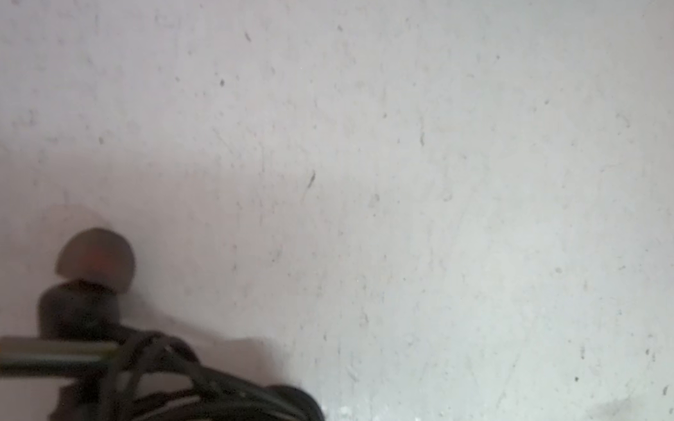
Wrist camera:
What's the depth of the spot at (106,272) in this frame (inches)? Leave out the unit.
3.2
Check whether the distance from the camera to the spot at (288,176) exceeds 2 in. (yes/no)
yes
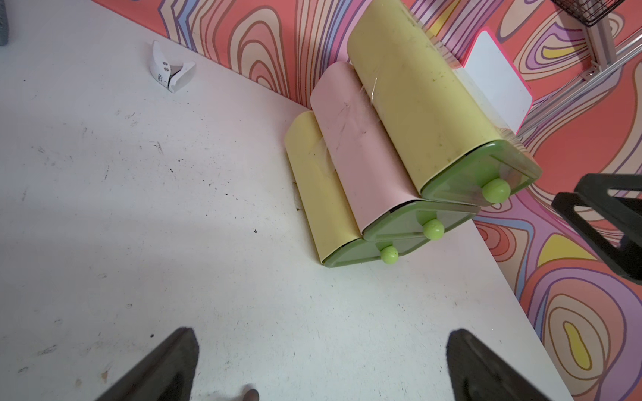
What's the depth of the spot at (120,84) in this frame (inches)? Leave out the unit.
11.5
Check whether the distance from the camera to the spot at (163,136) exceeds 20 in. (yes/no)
no
